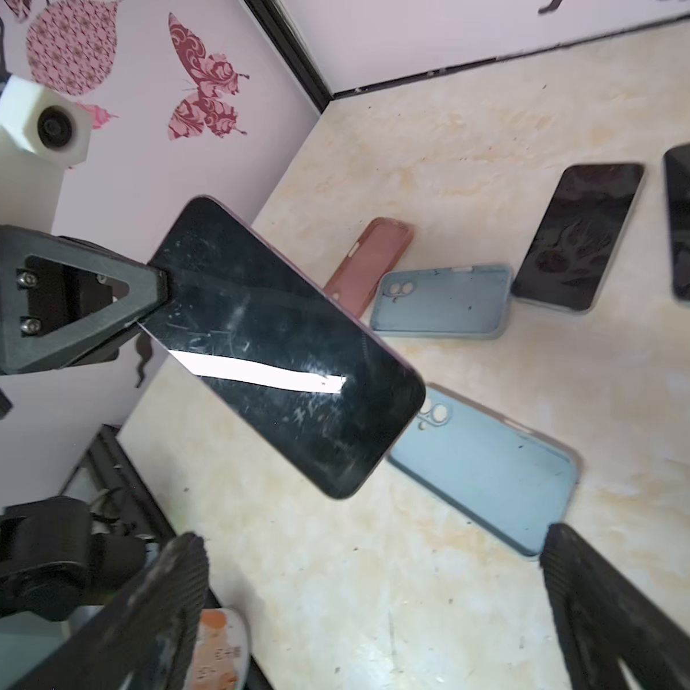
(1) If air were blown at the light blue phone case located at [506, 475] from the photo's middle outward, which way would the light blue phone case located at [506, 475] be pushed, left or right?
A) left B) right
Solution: B) right
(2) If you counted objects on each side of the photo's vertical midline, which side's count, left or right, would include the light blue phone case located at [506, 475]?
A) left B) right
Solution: B) right
